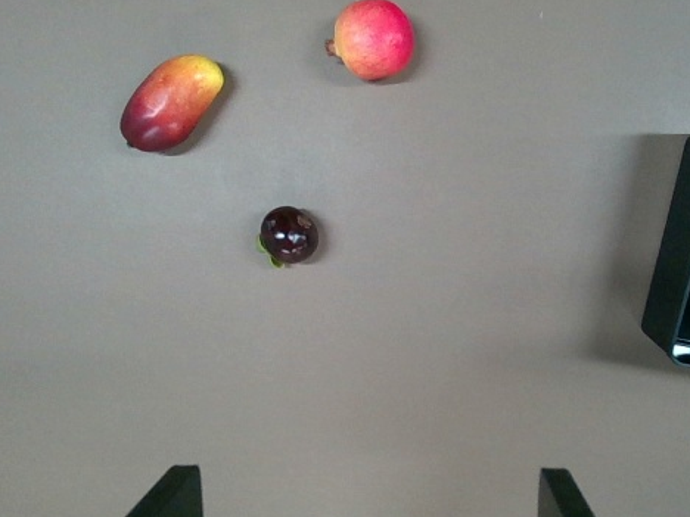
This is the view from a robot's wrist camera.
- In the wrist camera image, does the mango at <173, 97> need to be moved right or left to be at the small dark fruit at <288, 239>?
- Right
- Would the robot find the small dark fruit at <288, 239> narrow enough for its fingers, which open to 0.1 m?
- Yes
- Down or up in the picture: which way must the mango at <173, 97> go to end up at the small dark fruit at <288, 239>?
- Down
